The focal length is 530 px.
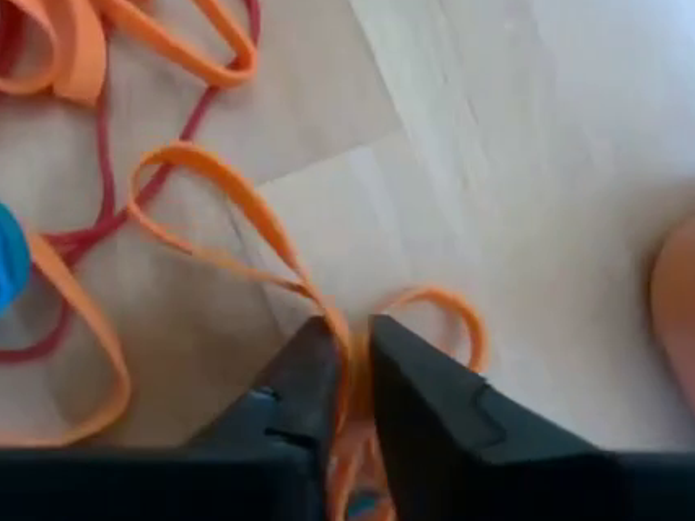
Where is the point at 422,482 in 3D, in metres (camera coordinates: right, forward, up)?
(0.010, 0.076, -0.031)

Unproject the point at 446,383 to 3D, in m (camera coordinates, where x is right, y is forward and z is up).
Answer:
(0.014, 0.077, -0.018)

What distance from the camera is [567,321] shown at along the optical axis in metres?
0.141

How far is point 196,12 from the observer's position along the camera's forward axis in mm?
116

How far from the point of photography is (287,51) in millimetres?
122

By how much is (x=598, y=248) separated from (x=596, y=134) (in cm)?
3.1

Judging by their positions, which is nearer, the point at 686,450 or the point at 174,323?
the point at 174,323

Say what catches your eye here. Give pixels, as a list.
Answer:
- orange band [248, 228]

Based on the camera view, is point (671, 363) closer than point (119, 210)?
No

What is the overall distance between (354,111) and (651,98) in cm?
8.8

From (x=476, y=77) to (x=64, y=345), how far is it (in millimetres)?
116

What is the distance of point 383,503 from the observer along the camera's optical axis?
0.379ft

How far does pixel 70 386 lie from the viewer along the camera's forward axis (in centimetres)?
10.1

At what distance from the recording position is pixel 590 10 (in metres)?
0.151

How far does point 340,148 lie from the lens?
0.124 metres

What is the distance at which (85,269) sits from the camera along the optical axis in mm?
103

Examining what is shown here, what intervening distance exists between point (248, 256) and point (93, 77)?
4.8 centimetres

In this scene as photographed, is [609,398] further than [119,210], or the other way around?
[609,398]
